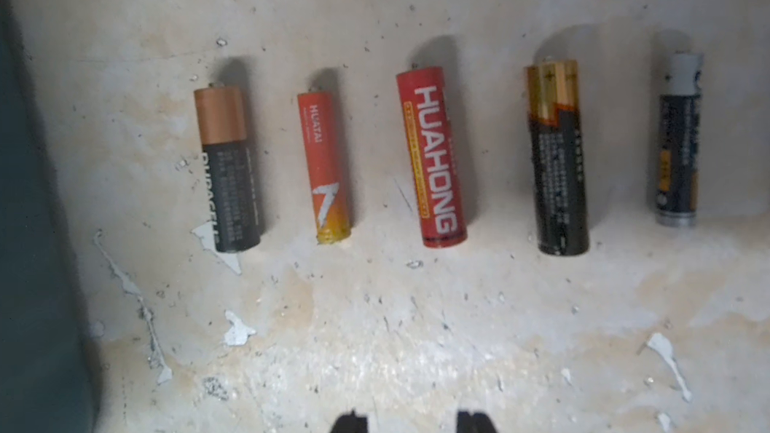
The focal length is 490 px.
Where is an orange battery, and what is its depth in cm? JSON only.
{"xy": [314, 105], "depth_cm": 14.4}
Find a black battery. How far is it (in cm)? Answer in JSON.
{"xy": [678, 116], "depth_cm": 12.6}
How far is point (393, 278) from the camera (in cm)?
15.5
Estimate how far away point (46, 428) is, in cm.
16.3
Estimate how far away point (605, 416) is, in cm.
14.7
